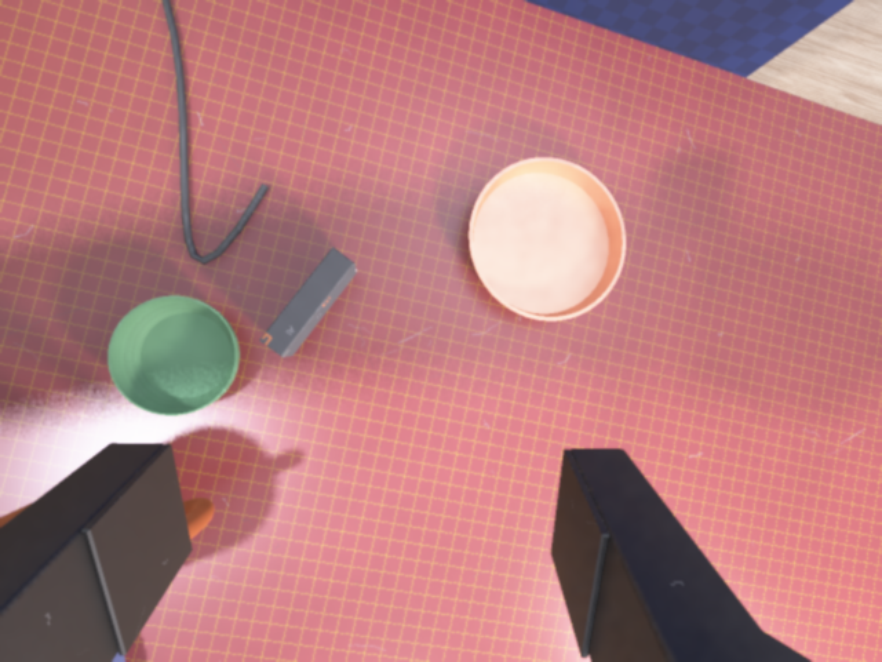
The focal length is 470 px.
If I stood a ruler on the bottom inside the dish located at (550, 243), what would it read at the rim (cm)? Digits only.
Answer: 1.2
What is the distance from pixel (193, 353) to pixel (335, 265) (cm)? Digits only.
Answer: 10.1
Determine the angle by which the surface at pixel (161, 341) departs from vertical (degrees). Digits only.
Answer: 90
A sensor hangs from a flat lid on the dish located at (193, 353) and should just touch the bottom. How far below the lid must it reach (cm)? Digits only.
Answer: 1.8
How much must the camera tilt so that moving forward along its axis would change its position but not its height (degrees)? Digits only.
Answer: 81
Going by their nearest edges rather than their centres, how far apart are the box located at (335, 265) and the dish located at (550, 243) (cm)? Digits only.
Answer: 7.0
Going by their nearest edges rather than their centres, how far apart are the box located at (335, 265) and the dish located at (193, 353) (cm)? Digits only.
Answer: 1.5
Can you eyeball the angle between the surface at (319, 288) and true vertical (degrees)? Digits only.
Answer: 90
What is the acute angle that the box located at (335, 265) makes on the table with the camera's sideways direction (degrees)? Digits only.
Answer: 54
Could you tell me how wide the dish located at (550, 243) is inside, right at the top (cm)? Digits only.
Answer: 9.8
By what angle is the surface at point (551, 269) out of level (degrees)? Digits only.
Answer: 0
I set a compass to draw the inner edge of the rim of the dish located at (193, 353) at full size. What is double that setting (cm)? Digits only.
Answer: 6.3
